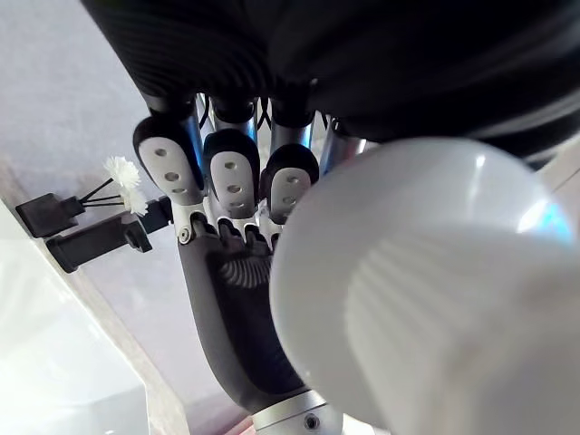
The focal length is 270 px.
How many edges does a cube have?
12 edges
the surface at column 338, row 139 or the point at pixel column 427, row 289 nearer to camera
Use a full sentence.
The surface at column 338, row 139 and the point at pixel column 427, row 289 differ in depth, and the closer of them is the point at pixel column 427, row 289.
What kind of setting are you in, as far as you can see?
I seem to be indoors, with plain pale grey and white surfaces around me.
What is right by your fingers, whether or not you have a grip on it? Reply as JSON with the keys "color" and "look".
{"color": "white", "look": "smooth and rounded"}
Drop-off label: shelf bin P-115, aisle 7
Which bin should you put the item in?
The item should go in bin P-115.
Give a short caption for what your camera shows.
Robotic hand beside a smooth white object
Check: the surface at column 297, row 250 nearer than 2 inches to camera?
no
